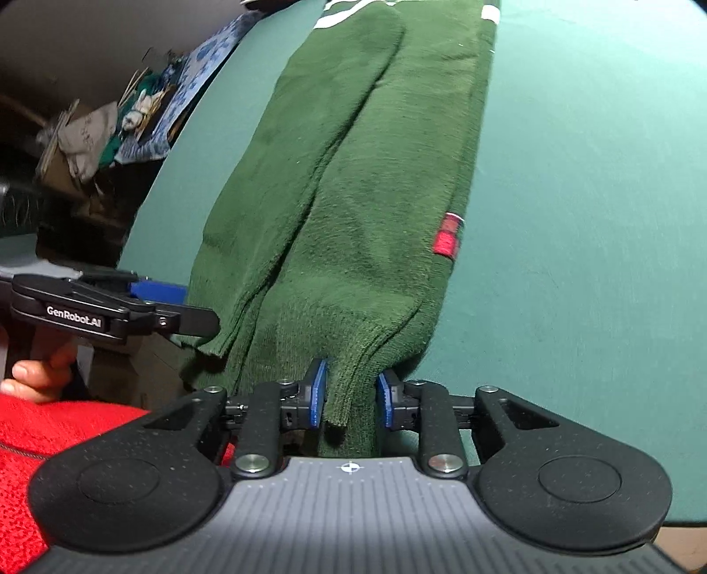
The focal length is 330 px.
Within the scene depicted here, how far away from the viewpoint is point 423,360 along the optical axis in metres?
0.16

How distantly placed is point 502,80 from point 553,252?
0.13m

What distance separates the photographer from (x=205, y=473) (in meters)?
0.05

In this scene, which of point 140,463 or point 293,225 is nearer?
point 140,463

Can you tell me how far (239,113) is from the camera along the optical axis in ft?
1.10

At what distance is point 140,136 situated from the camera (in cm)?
58.9

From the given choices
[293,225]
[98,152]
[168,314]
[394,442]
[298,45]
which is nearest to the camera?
[394,442]

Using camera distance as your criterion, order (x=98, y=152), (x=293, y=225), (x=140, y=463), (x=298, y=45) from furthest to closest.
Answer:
(x=98, y=152)
(x=298, y=45)
(x=293, y=225)
(x=140, y=463)

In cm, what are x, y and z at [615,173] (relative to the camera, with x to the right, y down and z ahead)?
(14.3, -6.1, 12.7)

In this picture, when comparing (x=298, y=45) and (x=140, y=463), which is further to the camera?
(x=298, y=45)

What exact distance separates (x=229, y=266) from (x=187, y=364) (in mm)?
84

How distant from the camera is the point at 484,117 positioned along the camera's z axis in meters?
0.18

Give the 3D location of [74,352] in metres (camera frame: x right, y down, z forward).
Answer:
(-0.195, 0.046, 0.167)

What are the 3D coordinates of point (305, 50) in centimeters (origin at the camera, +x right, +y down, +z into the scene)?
(-4.7, -24.1, 27.1)

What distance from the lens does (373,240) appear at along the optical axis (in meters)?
0.17

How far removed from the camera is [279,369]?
172 millimetres

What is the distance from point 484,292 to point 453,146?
0.08 metres

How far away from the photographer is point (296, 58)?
27.1cm

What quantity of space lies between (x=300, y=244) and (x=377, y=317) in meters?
0.07

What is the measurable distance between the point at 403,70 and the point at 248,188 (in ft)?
0.48

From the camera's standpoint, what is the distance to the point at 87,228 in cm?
133.8

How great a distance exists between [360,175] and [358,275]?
0.201ft
